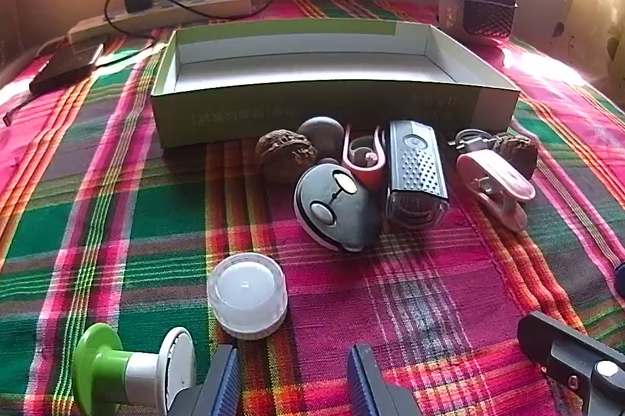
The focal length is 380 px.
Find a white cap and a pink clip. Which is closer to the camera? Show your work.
White cap: at (246, 286), depth ≈ 12.8 cm
Pink clip: at (487, 174), depth ≈ 16.9 cm
Comparison: 12.8 < 16.9
Closer: white cap
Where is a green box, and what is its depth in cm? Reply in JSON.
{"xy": [394, 70], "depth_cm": 29.3}
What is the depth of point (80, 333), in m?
0.13
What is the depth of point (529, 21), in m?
0.57
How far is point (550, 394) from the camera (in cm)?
11.5
